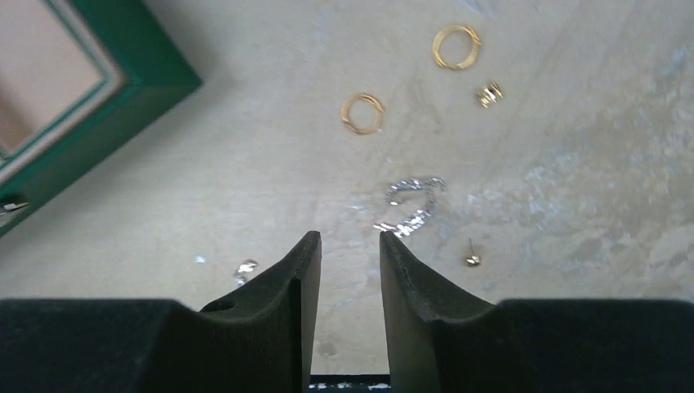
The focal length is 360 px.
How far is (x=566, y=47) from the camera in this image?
0.611ft

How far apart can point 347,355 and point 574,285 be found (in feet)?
0.53

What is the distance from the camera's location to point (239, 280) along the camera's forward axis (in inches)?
9.41

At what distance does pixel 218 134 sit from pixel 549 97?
0.19m

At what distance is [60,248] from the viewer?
0.24 metres

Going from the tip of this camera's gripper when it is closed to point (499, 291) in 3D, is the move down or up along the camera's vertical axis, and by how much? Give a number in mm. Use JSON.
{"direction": "down", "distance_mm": 44}

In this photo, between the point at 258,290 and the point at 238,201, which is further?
the point at 238,201

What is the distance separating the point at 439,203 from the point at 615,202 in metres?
0.10

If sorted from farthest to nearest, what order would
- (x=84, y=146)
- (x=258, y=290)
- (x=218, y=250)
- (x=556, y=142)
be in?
(x=218, y=250) → (x=556, y=142) → (x=84, y=146) → (x=258, y=290)

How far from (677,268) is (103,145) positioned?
0.35 m

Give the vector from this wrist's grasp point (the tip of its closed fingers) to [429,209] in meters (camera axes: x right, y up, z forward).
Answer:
(0.048, 0.011, 0.068)

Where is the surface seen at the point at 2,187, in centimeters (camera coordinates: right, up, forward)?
(-16.0, 0.7, 16.0)

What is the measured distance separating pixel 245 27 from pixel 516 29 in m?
0.14

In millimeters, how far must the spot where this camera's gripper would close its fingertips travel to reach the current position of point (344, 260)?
84

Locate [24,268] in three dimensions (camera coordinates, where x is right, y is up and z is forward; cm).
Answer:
(-22.8, -4.6, 24.3)

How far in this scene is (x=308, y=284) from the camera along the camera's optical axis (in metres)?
0.10

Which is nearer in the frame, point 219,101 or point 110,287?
point 219,101

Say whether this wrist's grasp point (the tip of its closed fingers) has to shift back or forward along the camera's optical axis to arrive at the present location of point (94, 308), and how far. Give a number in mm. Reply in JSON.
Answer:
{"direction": "back", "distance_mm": 116}

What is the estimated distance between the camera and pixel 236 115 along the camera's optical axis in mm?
205

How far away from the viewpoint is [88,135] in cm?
15.9

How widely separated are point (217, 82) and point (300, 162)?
0.211ft

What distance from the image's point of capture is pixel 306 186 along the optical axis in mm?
216

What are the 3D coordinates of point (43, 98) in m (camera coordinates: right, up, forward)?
(-0.145, 0.049, 0.165)

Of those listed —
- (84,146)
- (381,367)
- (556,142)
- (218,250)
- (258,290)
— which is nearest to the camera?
(258,290)

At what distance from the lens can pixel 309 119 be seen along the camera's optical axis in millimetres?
204

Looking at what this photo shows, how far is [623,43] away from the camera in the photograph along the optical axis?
18.5 cm

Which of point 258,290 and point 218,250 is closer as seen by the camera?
point 258,290
